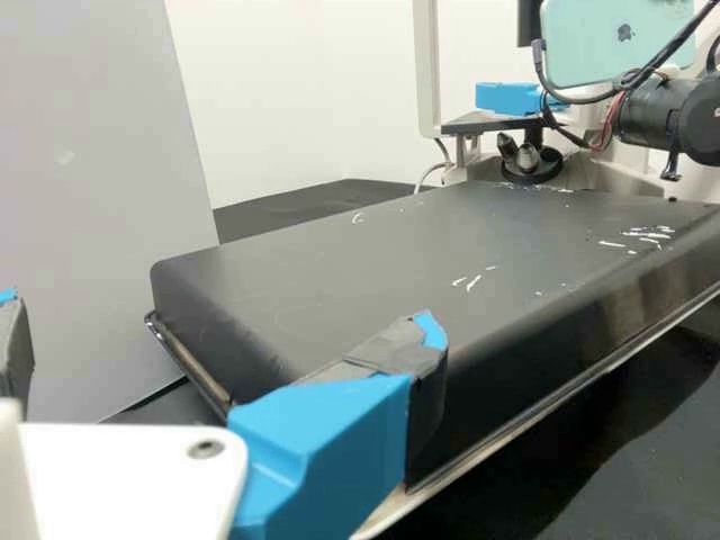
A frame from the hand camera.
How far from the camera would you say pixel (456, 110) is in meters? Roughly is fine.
1.02 m
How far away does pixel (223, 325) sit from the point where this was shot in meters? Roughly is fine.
0.28 m
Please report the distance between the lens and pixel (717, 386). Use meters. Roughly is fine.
0.35 m
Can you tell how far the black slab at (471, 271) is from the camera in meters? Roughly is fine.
0.30 m
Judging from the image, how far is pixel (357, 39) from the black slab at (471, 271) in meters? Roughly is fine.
0.95 m
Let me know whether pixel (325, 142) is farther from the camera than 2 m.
no
